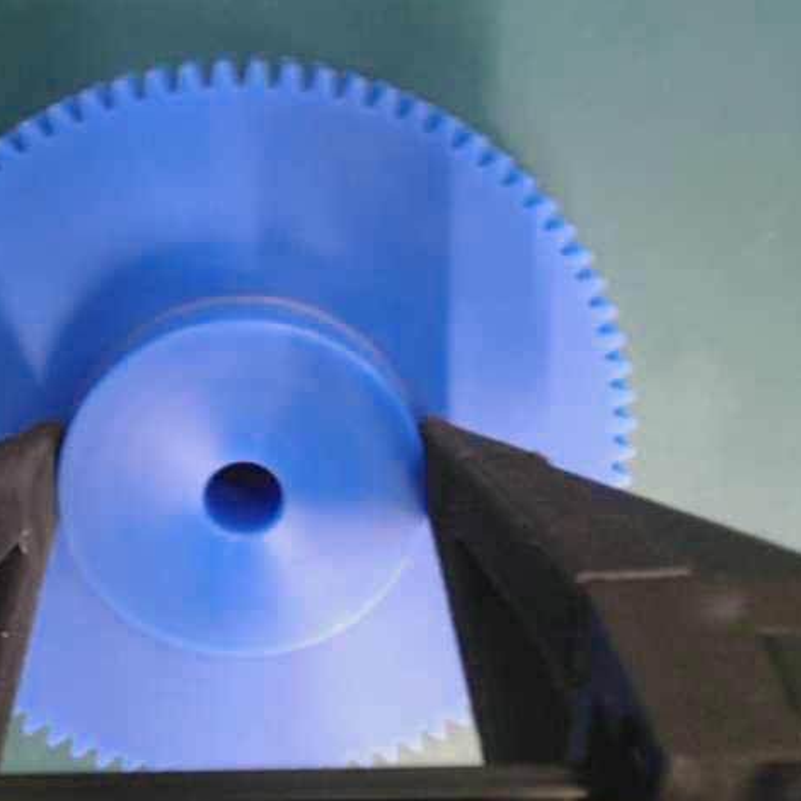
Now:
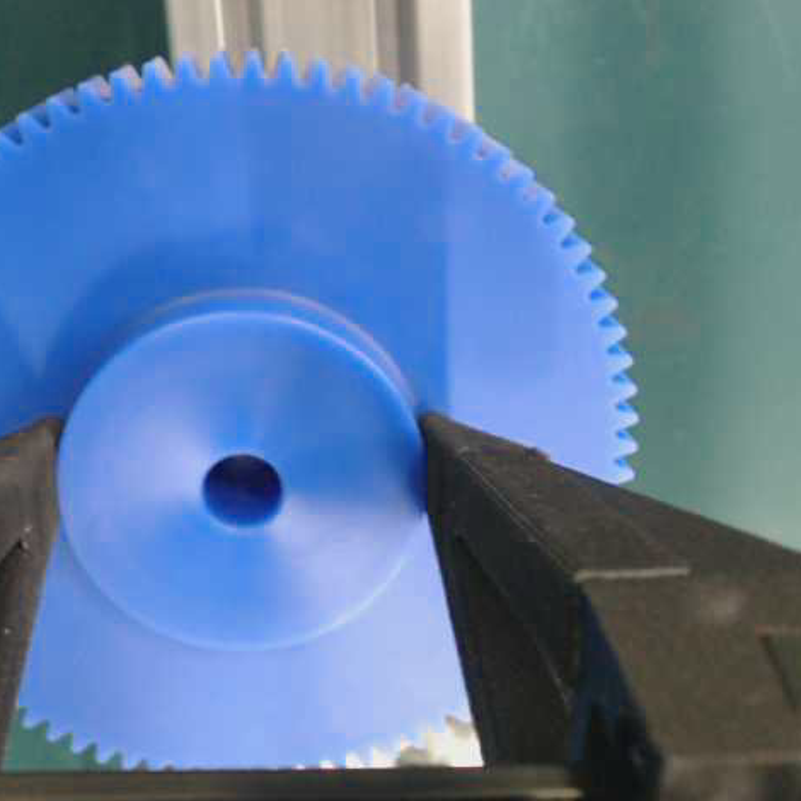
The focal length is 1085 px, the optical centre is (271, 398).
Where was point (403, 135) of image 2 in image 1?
moved
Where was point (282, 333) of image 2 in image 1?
moved
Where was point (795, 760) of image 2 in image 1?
on the gripper
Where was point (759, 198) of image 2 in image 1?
out of view
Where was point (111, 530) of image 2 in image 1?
moved
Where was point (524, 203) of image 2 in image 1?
moved
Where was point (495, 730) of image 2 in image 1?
on the gripper
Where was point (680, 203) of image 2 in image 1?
out of view
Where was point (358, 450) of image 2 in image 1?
moved
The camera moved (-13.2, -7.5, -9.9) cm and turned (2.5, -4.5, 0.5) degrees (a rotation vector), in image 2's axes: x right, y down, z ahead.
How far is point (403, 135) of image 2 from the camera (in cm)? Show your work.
In image 1: it moved, so can't triangulate
Depth ≈ 15.7 cm
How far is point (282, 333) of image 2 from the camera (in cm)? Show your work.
In image 1: it moved, so can't triangulate
Depth ≈ 15.1 cm
